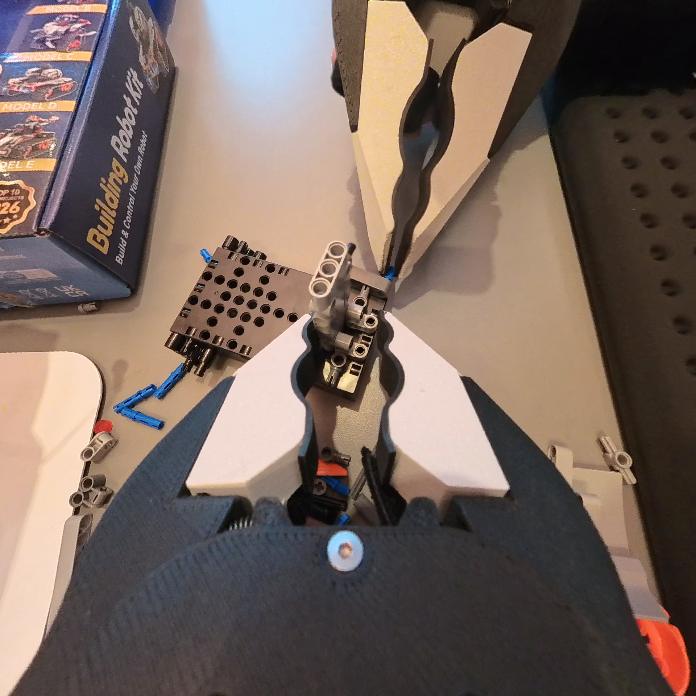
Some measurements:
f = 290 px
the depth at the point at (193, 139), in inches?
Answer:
That's 9.1 in.
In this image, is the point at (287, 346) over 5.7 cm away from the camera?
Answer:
Yes.
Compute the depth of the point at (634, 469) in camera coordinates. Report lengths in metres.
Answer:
Its depth is about 0.148 m.
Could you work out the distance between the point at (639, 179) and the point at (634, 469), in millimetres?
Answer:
170 mm or so.
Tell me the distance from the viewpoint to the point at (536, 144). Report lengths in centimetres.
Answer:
The camera is 21.5 cm from the point at (536, 144).
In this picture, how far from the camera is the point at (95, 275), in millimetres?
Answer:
Roughly 165 mm from the viewpoint.
